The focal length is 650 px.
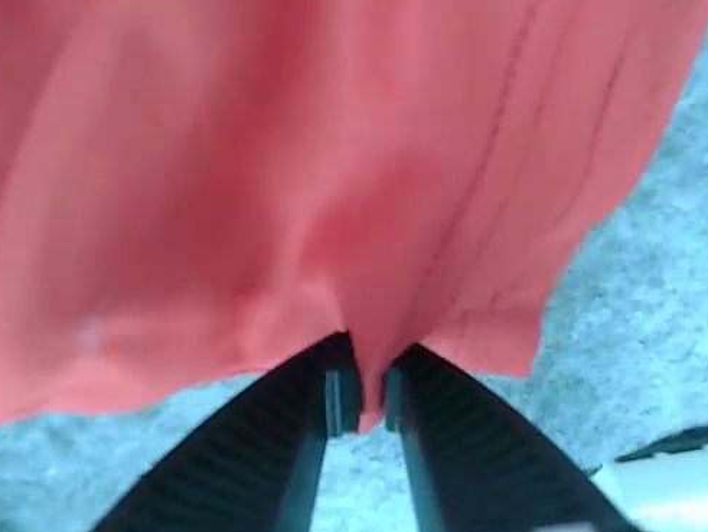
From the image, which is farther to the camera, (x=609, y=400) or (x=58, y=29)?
(x=609, y=400)

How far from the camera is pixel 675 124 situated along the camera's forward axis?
4.62 inches

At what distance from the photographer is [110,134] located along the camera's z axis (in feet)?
0.337

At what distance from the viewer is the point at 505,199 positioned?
0.385 feet

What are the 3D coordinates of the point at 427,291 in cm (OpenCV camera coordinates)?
(1.4, 0.5, 12.7)

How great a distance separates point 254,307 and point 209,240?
0.017m

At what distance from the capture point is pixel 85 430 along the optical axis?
149mm

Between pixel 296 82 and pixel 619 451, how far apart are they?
5.71 inches

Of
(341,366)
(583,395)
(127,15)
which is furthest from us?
(583,395)

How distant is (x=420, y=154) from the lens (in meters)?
0.110

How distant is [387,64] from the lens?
0.100 meters

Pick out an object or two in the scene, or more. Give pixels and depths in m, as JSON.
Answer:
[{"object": "red shirt", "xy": [296, 113], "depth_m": 0.105}]

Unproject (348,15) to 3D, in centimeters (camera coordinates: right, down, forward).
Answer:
(-0.1, -3.7, 9.6)

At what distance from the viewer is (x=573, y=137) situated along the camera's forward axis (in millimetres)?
110

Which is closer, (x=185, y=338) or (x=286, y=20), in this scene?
(x=286, y=20)

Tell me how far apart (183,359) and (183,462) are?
3.7 centimetres

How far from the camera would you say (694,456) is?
0.187m

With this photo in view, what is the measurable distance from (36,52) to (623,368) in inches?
5.68
